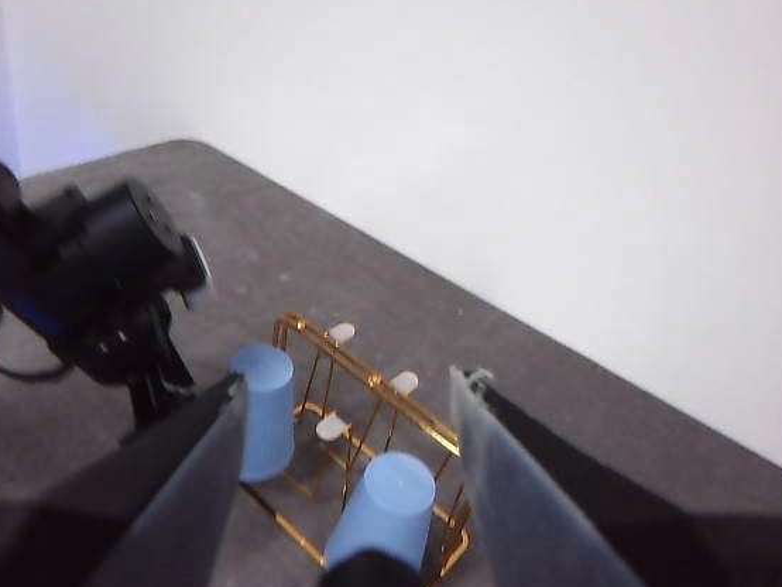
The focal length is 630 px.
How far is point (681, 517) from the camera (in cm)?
7.1
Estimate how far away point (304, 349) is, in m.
0.794
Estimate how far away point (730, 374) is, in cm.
79.1
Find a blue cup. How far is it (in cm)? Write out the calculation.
Pixel: (264, 366)
Edges: (258, 343), (272, 476)
Span in the image = sqrt((272 - 258)**2 + (476 - 343)**2) = 134 px
Actual span ~ 12.2 cm
Distance from the camera = focal length * actual span / span in the image = 630 * 12.2 / 134 = 57.4 cm
